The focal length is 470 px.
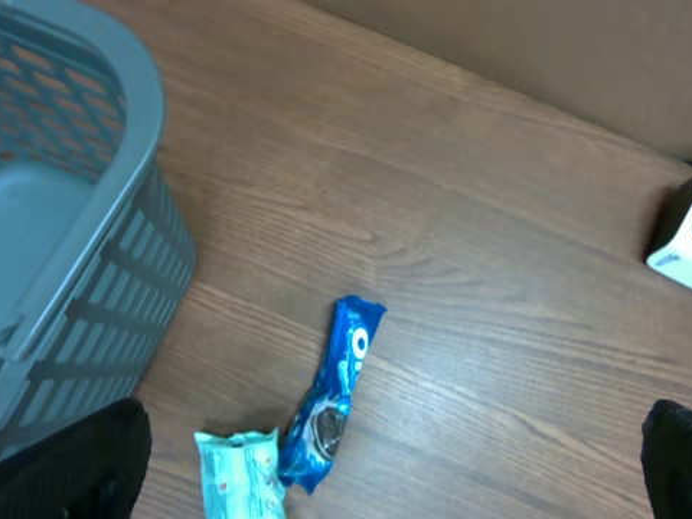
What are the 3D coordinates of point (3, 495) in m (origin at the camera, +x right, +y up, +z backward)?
(-0.044, -0.031, -0.065)

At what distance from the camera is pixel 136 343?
0.391 m

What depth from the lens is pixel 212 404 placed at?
0.466m

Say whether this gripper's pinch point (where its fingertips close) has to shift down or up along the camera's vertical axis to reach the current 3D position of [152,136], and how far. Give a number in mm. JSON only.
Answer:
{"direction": "up", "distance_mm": 95}

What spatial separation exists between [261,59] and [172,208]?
30.4 centimetres

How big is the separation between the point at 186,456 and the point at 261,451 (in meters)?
0.081

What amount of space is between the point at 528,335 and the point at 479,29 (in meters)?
0.363

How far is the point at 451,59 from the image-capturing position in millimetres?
590

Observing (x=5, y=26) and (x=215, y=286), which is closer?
(x=5, y=26)

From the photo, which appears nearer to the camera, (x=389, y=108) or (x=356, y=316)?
(x=356, y=316)

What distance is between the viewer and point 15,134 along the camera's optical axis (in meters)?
0.459

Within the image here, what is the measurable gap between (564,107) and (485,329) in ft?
1.027

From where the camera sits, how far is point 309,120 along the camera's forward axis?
0.559 m

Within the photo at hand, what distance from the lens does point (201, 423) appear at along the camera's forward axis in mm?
461

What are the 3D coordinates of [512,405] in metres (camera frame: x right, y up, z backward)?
(0.174, -0.153, -0.473)

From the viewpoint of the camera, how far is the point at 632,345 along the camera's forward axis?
19.52 inches

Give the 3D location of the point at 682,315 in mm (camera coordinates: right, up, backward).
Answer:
(393, -65, -508)

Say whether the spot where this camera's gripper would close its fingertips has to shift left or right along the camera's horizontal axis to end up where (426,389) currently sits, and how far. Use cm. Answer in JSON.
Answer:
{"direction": "right", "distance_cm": 7.5}

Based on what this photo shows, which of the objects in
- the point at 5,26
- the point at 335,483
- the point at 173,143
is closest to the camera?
the point at 5,26

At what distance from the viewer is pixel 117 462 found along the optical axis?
88 millimetres

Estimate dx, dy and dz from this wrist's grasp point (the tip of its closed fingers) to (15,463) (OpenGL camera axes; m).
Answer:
(-0.055, 0.005, 0.024)

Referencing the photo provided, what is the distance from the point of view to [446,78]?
0.584 m

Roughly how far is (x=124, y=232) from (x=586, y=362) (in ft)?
1.508

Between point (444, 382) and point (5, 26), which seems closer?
point (5, 26)

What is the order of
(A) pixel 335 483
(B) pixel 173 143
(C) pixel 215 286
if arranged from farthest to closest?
(B) pixel 173 143 → (C) pixel 215 286 → (A) pixel 335 483

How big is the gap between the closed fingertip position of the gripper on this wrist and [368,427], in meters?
0.392

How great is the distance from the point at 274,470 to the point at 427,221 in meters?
0.299
